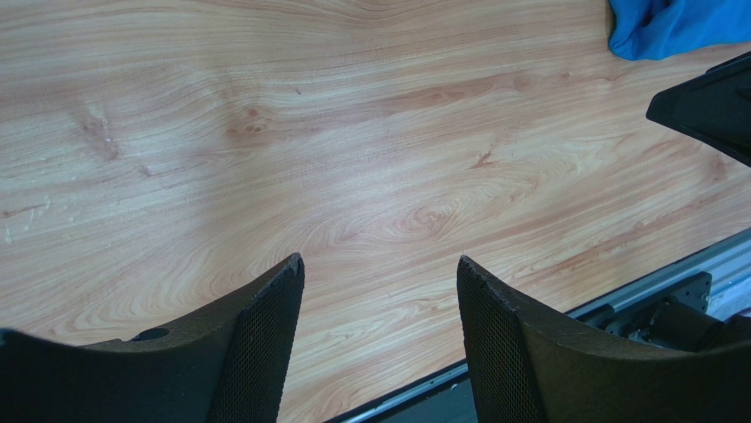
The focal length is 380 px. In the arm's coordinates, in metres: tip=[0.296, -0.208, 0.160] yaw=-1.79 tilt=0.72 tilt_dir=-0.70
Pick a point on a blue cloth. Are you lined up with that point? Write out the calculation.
Blue cloth: pixel (666, 28)
Where the gripper would land if it went straight down: (304, 192)
Offset right in the picture ≈ 0.310 m
Offset up in the picture ≈ 0.132 m
Picture right, in the arm's axes = (cos(yaw), sin(yaw)) = (cos(-1.79), sin(-1.79)) = (-0.217, -0.976)
Picture up, in the arm's axes = (-sin(yaw), cos(yaw)) = (0.976, -0.217)
Move = offset right * picture right + offset up * picture up = 0.310 * (-0.217, -0.976) + 0.132 * (0.976, -0.217) = (0.062, -0.331) m
Target = tip + move = (0.296, -0.208) + (0.062, -0.331) = (0.358, -0.539) m
Distance to move = sqrt(0.062^2 + (-0.331)^2) = 0.337 m
Lined up (within 0.02 m)? 0.337 >= 0.02, so no
